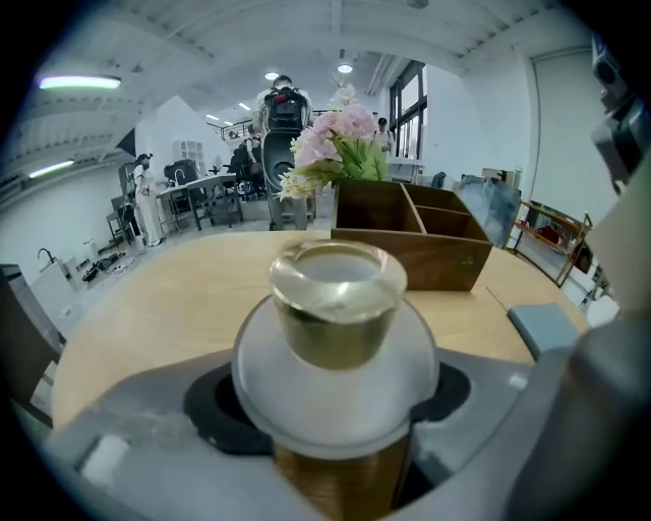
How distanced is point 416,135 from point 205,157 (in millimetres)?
5866

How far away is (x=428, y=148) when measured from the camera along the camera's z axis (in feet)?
7.70

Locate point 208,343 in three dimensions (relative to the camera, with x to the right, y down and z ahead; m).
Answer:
(-0.105, 0.069, 0.104)

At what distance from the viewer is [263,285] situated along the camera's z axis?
0.568ft

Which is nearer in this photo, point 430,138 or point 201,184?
point 201,184

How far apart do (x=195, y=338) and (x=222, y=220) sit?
2773mm

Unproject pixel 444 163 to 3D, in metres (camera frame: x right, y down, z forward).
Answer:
(1.979, -1.740, 2.007)

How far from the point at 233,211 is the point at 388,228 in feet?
8.52

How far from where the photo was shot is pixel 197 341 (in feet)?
0.34

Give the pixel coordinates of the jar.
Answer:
(335,304)

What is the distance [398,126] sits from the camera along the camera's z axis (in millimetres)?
3757

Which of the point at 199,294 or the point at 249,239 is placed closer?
the point at 199,294

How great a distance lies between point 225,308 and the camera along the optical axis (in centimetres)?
13.9

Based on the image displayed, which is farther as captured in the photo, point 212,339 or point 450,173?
point 450,173

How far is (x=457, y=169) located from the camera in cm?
173.7

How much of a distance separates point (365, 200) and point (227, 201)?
2678 millimetres

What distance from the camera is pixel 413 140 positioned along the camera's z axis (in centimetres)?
309.5

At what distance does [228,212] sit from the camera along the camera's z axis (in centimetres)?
207.2
